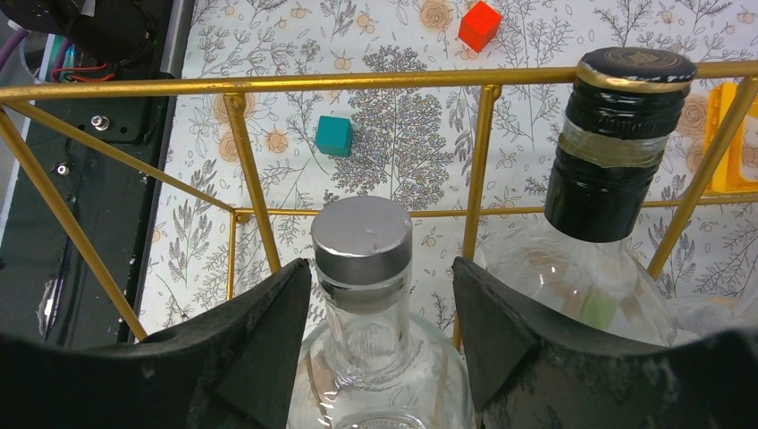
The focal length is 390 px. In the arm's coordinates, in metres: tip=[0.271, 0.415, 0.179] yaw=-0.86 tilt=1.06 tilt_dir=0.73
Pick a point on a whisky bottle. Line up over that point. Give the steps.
Whisky bottle: at (564, 261)
Going straight down, the gripper lands at: (380, 266)
Offset right in the picture ≈ 0.065 m
Offset up in the picture ≈ 0.000 m
Picture right, in the arm's axes = (cos(yaw), sin(yaw)) = (cos(-0.86), sin(-0.86)) = (0.652, -0.758)
Picture up, in the arm's axes = (-sin(yaw), cos(yaw)) = (0.758, 0.652)
Move = offset right × picture right + offset up × picture up = 0.065 × (0.652, -0.758) + 0.000 × (0.758, 0.652) = (0.042, -0.049) m
New position = tip + move = (0.271, 0.415) + (0.042, -0.049) = (0.313, 0.366) m
Length of the move = √(0.042² + (-0.049)²) = 0.065 m
Already lined up (within 0.02 m)? 0.065 ≥ 0.02, so no
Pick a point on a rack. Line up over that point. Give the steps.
Rack: at (491, 79)
Going straight down, the gripper lands at: (380, 266)
Offset right in the picture ≈ 0.037 m
Offset up in the picture ≈ 0.055 m
Picture right, in the arm's axes = (cos(yaw), sin(yaw)) = (cos(-0.86), sin(-0.86)) = (0.652, -0.758)
Picture up, in the arm's axes = (-sin(yaw), cos(yaw)) = (0.758, 0.652)
Move = offset right × picture right + offset up × picture up = 0.037 × (0.652, -0.758) + 0.055 × (0.758, 0.652) = (0.066, 0.008) m
New position = tip + move = (0.271, 0.415) + (0.066, 0.008) = (0.337, 0.423) m
Length of the move = √(0.066² + 0.008²) = 0.066 m
Already lined up (within 0.02 m)? 0.066 ≥ 0.02, so no
